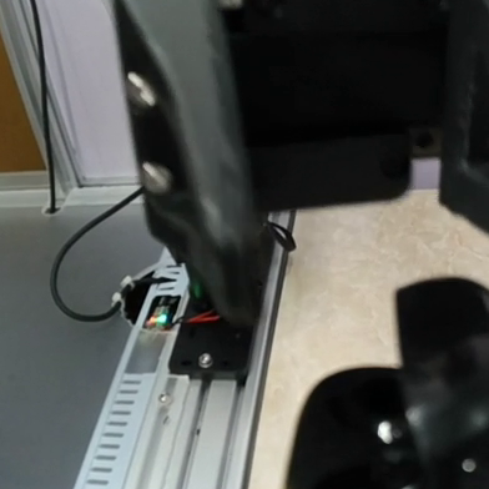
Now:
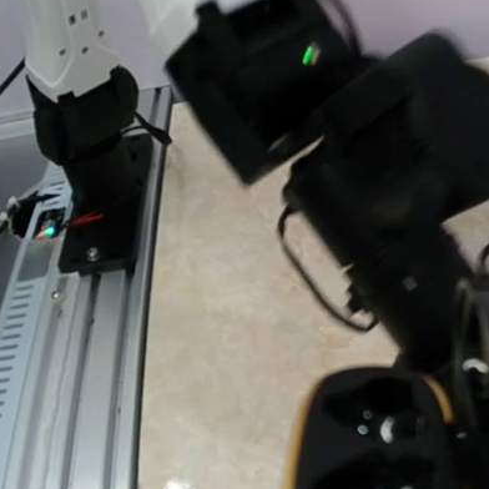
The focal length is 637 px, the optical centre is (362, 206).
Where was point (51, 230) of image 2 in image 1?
[164, 318]
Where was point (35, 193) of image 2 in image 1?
[151, 274]
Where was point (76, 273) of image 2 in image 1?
[186, 377]
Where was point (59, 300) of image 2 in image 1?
[166, 403]
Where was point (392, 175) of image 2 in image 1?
moved
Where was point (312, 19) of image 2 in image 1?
moved
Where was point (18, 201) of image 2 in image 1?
[132, 281]
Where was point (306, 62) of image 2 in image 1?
moved
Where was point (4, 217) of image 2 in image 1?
[117, 298]
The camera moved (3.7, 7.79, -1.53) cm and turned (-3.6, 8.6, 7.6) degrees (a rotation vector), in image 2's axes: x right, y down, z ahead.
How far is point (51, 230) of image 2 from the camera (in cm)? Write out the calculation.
In image 1: (164, 318)
Lens distortion: too large to triangulate
Depth ≈ 57.0 cm
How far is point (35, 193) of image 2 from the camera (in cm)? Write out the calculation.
In image 1: (151, 274)
Lens distortion: too large to triangulate
Depth ≈ 61.4 cm
